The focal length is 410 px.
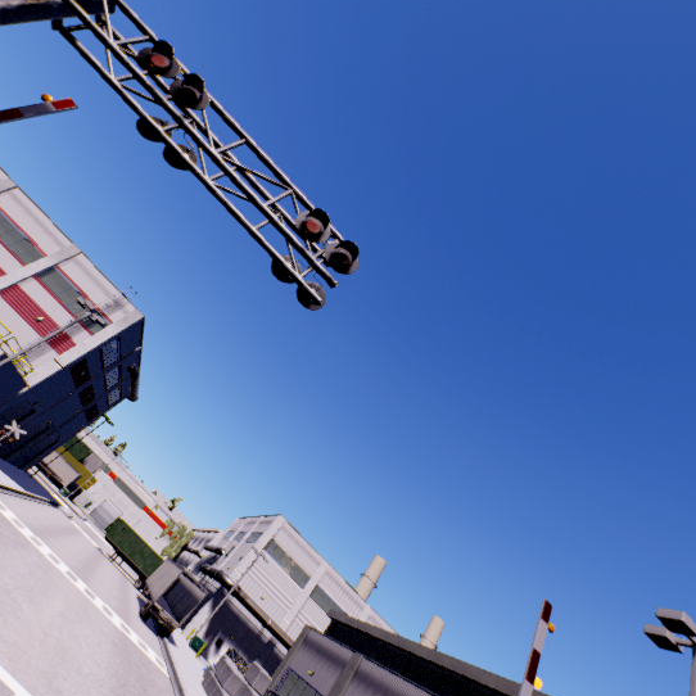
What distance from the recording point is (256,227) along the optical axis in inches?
337

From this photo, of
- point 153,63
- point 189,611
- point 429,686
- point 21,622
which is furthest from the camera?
point 189,611

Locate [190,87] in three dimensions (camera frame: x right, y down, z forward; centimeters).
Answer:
(-295, -492, 760)

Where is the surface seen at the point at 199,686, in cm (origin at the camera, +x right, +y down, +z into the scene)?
(-913, 2076, 2660)

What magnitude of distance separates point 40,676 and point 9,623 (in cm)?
203

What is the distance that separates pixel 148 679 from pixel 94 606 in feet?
18.3

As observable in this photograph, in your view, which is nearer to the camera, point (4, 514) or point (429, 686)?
point (4, 514)

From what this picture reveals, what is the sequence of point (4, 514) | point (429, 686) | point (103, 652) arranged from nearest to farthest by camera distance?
point (103, 652) < point (4, 514) < point (429, 686)

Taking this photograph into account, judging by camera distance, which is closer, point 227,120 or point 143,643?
point 227,120

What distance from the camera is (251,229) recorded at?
8.46m

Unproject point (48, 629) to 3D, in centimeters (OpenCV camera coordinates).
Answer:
(-957, 894, 1383)

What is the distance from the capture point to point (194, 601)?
34.6 meters

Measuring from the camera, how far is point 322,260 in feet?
29.6

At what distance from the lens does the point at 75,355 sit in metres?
34.5

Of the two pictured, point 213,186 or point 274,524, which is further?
point 274,524

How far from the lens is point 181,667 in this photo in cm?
2701

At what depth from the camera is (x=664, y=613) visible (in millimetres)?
10883

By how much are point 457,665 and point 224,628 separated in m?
29.3

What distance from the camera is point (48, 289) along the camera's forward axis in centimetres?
3543

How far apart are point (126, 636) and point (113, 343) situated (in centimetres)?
2443

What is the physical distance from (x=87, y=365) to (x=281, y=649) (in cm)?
3752

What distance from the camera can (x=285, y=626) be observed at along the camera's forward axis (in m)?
48.9

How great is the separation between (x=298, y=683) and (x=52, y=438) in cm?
3999
